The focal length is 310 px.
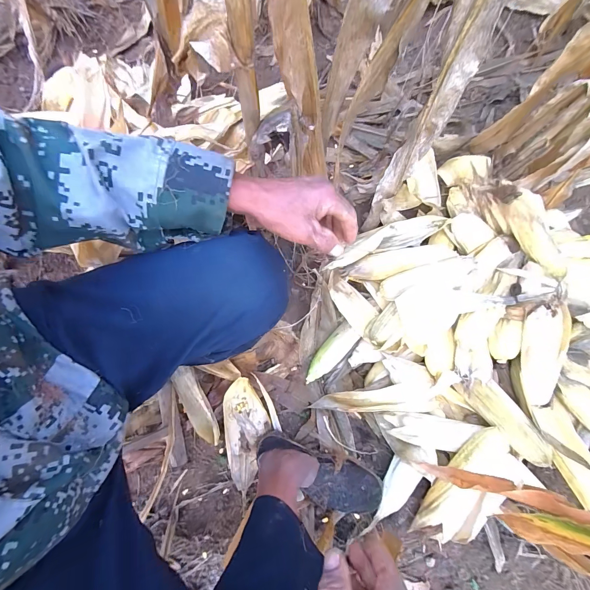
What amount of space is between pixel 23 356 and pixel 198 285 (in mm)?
218

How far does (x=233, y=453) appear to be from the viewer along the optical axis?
71.5cm

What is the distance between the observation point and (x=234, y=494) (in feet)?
2.292

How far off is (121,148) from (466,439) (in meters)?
0.806

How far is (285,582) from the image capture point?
39.9 cm

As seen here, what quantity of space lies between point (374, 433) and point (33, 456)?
2.141ft

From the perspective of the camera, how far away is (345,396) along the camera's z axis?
2.387ft

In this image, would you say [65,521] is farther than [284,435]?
No

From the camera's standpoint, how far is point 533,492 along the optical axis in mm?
469

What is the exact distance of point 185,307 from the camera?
321 mm

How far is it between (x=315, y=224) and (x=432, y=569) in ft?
2.526

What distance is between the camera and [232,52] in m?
0.347

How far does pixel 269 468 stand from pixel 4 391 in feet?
1.499

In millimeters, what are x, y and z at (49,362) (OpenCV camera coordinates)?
(-279, 76, 352)

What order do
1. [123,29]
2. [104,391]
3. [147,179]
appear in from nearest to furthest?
[147,179] → [104,391] → [123,29]

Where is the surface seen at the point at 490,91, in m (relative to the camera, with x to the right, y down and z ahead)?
(0.613, -0.638, 0.972)

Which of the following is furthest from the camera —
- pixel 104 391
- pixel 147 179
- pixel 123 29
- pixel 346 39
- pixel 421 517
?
pixel 123 29

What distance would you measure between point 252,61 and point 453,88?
1.018 feet

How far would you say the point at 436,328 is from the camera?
703 mm

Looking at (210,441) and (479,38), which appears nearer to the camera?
(479,38)

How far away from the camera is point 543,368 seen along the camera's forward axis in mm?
657

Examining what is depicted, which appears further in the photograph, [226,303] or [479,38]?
[479,38]

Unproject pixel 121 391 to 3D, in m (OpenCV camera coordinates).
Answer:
(-0.221, 0.123, 0.394)
